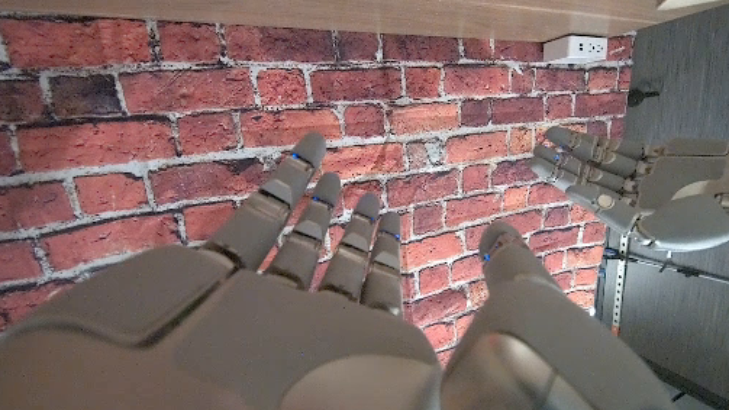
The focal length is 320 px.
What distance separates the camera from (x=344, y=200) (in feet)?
2.150

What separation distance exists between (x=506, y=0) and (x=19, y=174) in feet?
2.496

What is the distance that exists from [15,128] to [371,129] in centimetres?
53.2

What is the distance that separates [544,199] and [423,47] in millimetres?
507

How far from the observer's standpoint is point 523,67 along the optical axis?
0.790 meters

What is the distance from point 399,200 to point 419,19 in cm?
31.7

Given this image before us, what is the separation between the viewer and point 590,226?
0.952 metres

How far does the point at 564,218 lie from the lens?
0.905 m

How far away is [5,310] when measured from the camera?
50.9 centimetres

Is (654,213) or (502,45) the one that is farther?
(502,45)

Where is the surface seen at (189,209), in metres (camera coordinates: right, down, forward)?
(-0.302, 0.008, 0.578)

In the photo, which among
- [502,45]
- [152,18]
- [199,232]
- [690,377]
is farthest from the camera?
[690,377]

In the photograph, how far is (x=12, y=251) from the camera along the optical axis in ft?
1.648

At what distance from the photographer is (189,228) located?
582mm

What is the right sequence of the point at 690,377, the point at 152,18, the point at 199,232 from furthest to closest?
the point at 690,377 → the point at 199,232 → the point at 152,18

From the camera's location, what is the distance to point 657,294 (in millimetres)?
1731

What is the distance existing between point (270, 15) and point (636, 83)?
2.230 m

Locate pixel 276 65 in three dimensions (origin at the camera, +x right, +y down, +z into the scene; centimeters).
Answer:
(-15.3, -22.5, 58.2)

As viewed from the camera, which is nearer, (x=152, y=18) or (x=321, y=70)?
(x=152, y=18)

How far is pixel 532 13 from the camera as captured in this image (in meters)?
0.576

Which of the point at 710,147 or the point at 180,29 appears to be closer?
the point at 710,147

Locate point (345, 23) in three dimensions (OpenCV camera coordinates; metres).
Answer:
(-0.031, -0.289, 0.570)

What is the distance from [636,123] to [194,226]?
7.772 ft
